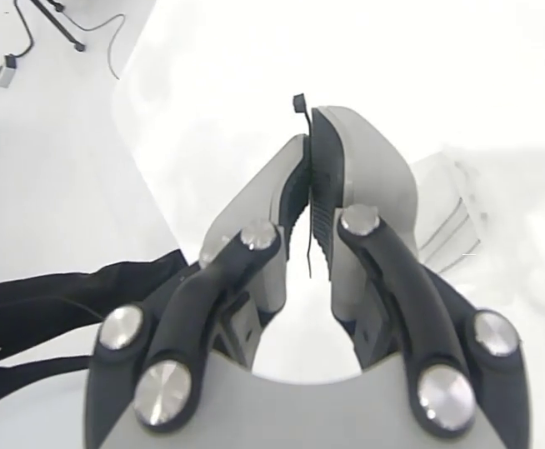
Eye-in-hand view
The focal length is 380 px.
Q: Does the surface at 182,237 or the surface at 477,17 sit farther from the camera?
A: the surface at 182,237
Q: From where the camera stands, is the surface at 540,212 or the surface at 66,52 closer?
A: the surface at 540,212
Q: whats closer to the camera the surface at 92,92 or the surface at 489,103
A: the surface at 489,103
Q: Between the surface at 540,212 and the surface at 477,17, what's the distance, in centimeters?
A: 13.8 cm
